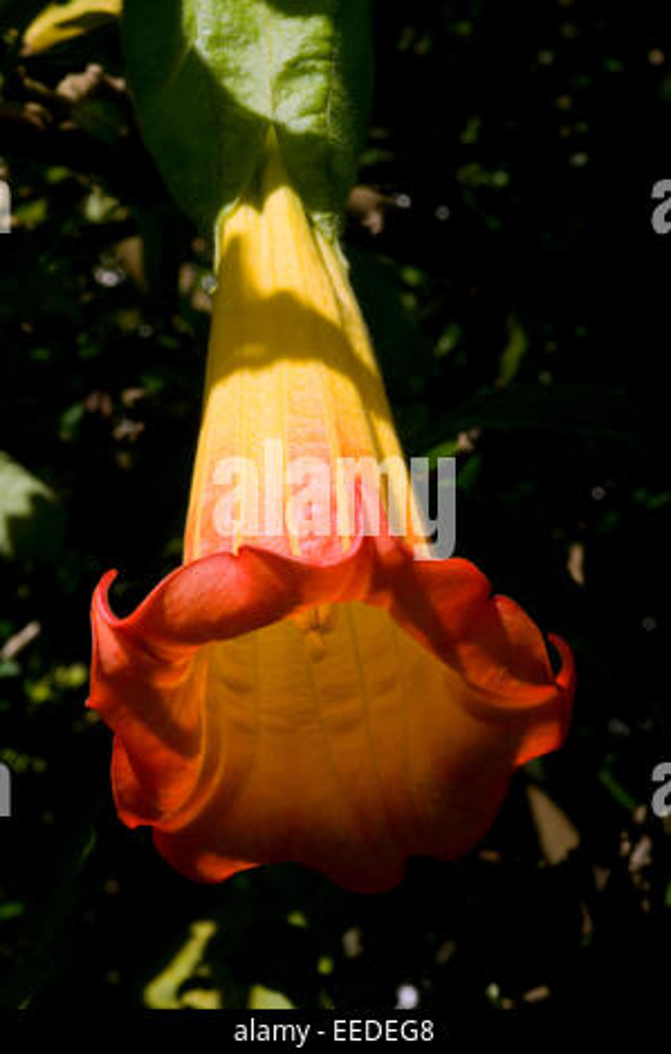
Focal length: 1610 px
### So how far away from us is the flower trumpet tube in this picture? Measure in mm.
318 millimetres.

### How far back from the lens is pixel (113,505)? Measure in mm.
384 millimetres.

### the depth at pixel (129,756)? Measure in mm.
274 millimetres.

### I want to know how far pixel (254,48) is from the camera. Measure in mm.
317 millimetres.

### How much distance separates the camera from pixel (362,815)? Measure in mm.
306 millimetres.

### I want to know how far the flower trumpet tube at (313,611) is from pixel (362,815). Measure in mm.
41 millimetres.

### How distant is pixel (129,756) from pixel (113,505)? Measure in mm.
120 millimetres.

